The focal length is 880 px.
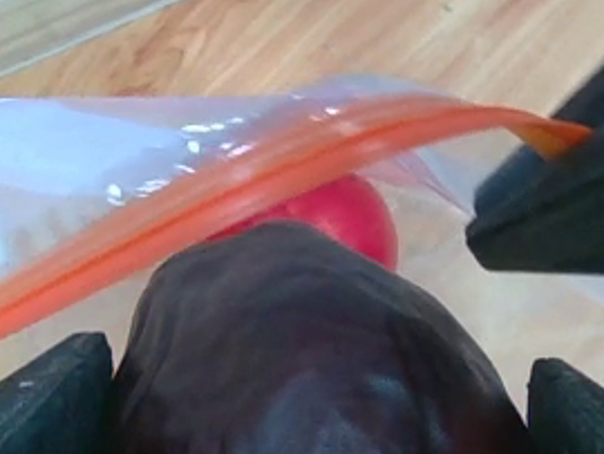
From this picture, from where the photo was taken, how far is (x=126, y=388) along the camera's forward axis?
13.2 cm

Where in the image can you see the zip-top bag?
[23, 164]

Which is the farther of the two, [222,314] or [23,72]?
[23,72]

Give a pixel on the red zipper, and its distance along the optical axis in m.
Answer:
(135, 220), 0.109 m

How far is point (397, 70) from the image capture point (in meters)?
0.429

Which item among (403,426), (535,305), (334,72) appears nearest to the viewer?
(403,426)

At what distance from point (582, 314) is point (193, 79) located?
211 millimetres

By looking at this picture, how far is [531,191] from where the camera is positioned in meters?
0.131

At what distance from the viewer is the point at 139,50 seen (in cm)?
42.1

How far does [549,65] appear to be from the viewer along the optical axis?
0.437 m

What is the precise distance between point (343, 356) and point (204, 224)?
0.027 metres

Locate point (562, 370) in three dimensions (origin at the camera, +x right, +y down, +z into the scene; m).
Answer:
(0.041, 0.022, 0.134)

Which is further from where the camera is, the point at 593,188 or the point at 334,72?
the point at 334,72

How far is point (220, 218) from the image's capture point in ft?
0.345

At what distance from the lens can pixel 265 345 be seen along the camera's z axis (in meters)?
0.119

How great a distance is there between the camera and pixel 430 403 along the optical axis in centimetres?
11.7

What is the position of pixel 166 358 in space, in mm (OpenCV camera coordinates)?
(-20, 19, 127)
